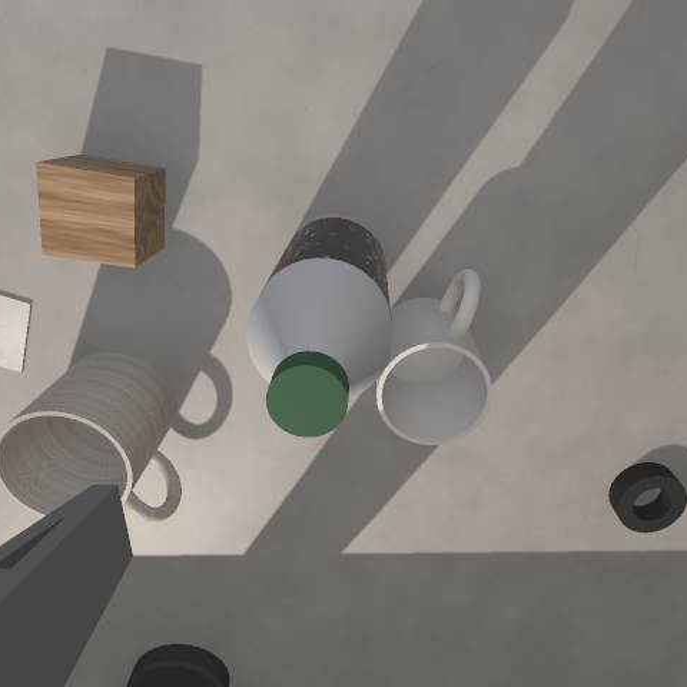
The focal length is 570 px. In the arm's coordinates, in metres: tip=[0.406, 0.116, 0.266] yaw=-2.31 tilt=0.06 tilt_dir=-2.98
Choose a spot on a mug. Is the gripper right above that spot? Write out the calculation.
Mug: pixel (435, 377)
Going straight down, the gripper lands at: (392, 201)
Gap right in the image ≈ 0.031 m
Gap up in the image ≈ -0.129 m
Image right, in the arm's axes = (cos(yaw), sin(yaw)) = (cos(-2.31), sin(-2.31)) = (-0.674, -0.739)
Image up, in the arm's axes = (-sin(yaw), cos(yaw)) = (0.739, -0.674)
Move = gap right * image right + gap up * image up = 0.031 * (-0.674, -0.739) + (-0.129) * (0.739, -0.674) = (-0.116, 0.064) m
New position = tip + move = (0.406, 0.116) + (-0.116, 0.064) = (0.290, 0.180) m
Distance to move = sqrt((-0.116)^2 + 0.064^2) = 0.132 m
Lined up (within 0.02 m)? 0.132 >= 0.02, so no
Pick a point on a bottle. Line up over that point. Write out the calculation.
Bottle: pixel (322, 324)
Going straight down, the gripper lands at: (392, 201)
Gap right in the image ≈ -0.035 m
Gap up in the image ≈ -0.022 m
Image right, in the arm's axes = (cos(yaw), sin(yaw)) = (cos(-2.31), sin(-2.31)) = (-0.674, -0.739)
Image up, in the arm's axes = (-sin(yaw), cos(yaw)) = (0.739, -0.674)
Move = gap right * image right + gap up * image up = -0.035 * (-0.674, -0.739) + (-0.022) * (0.739, -0.674) = (0.007, 0.041) m
New position = tip + move = (0.406, 0.116) + (0.007, 0.041) = (0.413, 0.157) m
Distance to move = sqrt(0.007^2 + 0.041^2) = 0.042 m
Lined up before moving (within 0.02 m)? 0.042 >= 0.02, so no
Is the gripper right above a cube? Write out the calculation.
Cube: pixel (100, 209)
Going straight down, the gripper lands at: (392, 201)
Gap right in the image ≈ -0.166 m
Gap up in the image ≈ 0.007 m
Image right, in the arm's axes = (cos(yaw), sin(yaw)) = (cos(-2.31), sin(-2.31)) = (-0.674, -0.739)
Image up, in the arm's axes = (-sin(yaw), cos(yaw)) = (0.739, -0.674)
Move = gap right * image right + gap up * image up = -0.166 * (-0.674, -0.739) + 0.007 * (0.739, -0.674) = (0.117, 0.118) m
New position = tip + move = (0.406, 0.116) + (0.117, 0.118) = (0.523, 0.234) m
Distance to move = sqrt(0.117^2 + 0.118^2) = 0.166 m
Lined up (within 0.02 m)? 0.166 >= 0.02, so no
